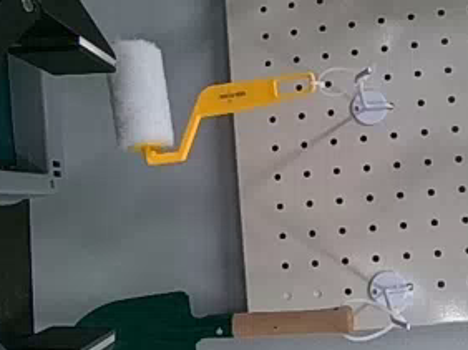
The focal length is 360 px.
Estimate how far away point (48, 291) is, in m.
0.405
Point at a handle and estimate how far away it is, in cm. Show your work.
Position in the image: (329, 320)
Edge pixels: (232, 324), (352, 319)
Size in the image = sqrt((352 - 232)^2 + (324 - 319)^2) = 120 px
Actual size ≈ 8.8 cm
Depth = focal length * actual size / size in the image = 360 * 8.8 / 120 = 26.4 cm
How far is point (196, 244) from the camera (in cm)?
39.2
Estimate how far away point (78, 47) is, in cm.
10.9
